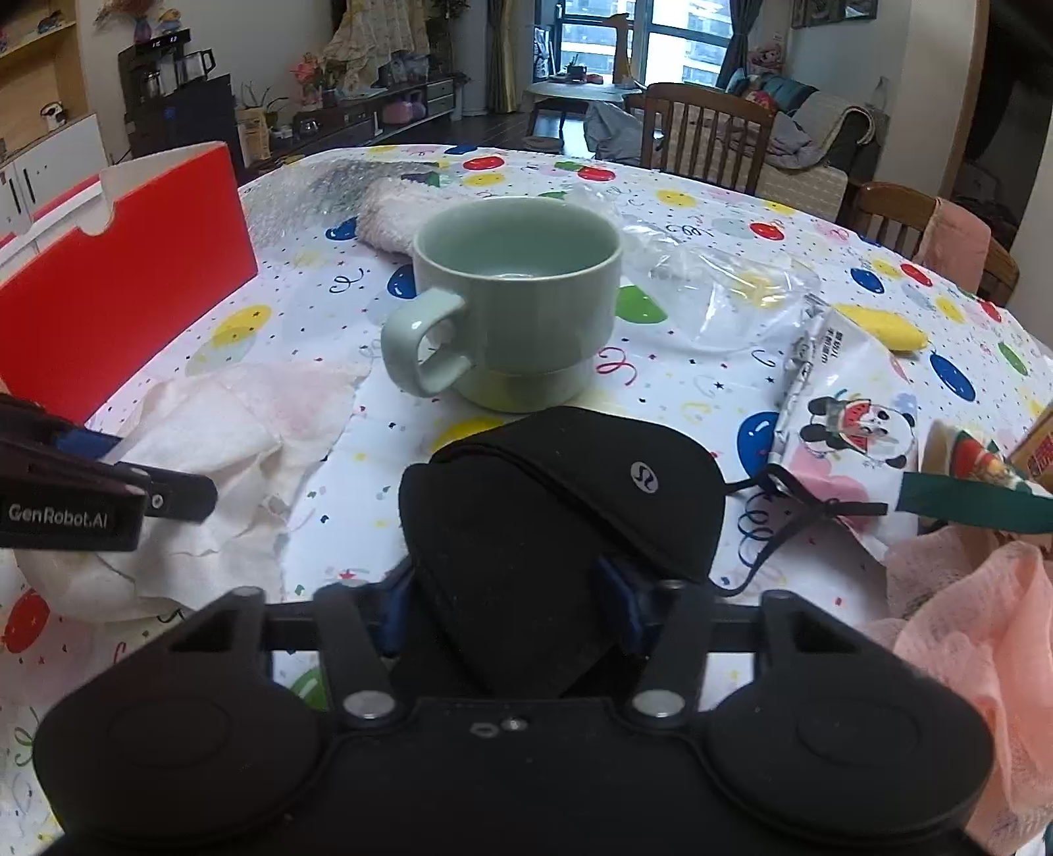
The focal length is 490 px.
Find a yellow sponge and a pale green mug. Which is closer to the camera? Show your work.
Yellow sponge: at (890, 328), depth ≈ 25.9 cm
Pale green mug: at (487, 253), depth ≈ 22.0 cm
Comparison: 22.0 < 25.9
Answer: pale green mug
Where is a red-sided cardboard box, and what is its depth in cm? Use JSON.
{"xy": [129, 263], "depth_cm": 21.2}
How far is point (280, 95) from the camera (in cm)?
214.1
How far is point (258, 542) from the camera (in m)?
0.165
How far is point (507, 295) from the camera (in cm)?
16.2
